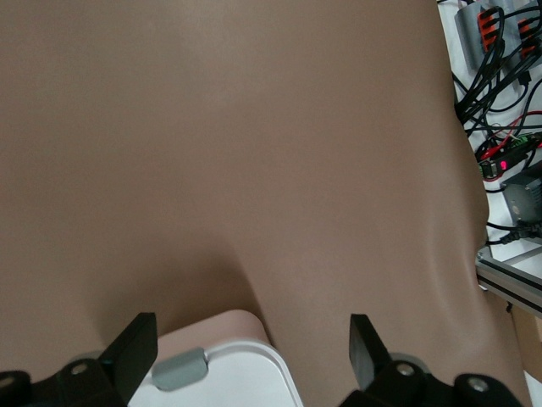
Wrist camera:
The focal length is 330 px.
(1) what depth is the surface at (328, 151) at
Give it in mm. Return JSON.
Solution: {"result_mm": 527}
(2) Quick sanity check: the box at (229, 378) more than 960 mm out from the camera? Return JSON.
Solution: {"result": false}
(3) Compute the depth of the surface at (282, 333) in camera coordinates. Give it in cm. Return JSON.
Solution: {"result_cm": 57}
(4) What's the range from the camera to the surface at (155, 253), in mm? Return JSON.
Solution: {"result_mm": 519}
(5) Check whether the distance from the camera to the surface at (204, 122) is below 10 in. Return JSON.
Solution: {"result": false}
